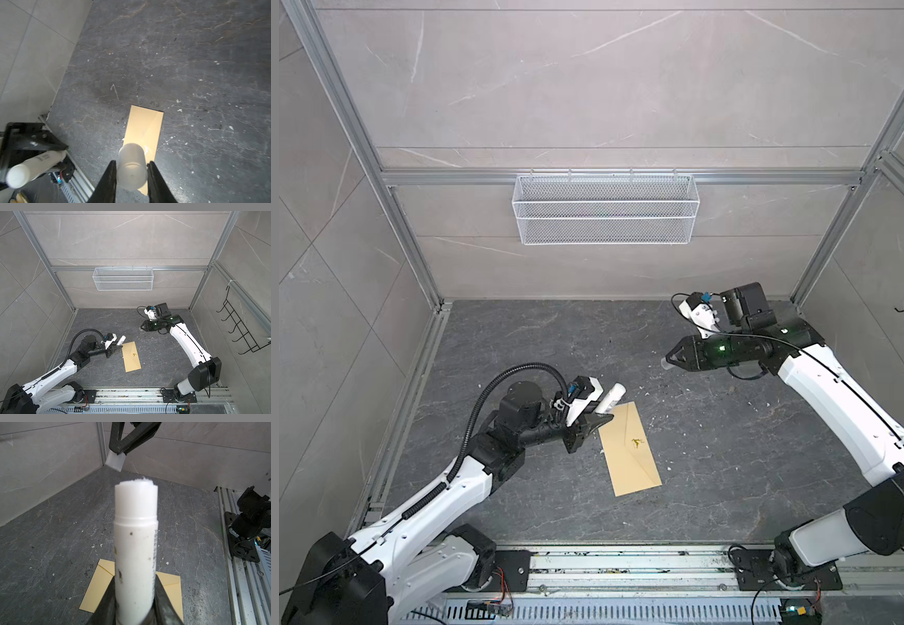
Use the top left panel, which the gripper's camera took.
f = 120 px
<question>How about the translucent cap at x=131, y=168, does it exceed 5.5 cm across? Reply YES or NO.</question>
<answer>NO</answer>
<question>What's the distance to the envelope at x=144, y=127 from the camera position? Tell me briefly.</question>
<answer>Looks like 35.4 cm.</answer>
